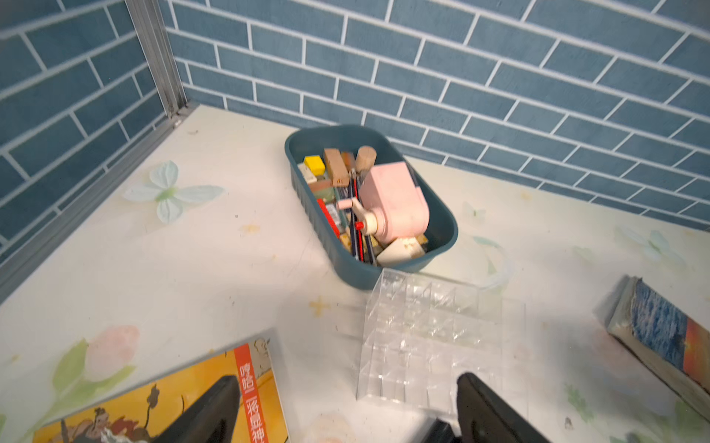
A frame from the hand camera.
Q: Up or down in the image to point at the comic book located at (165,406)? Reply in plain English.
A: Nudge it down.
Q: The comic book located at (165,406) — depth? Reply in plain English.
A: 195 mm from the camera.
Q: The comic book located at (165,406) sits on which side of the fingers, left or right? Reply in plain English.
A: It's left for the comic book located at (165,406).
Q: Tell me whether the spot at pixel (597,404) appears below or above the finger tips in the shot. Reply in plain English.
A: The spot at pixel (597,404) appears below the finger tips in the shot.
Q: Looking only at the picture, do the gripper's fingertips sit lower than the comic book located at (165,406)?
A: No.
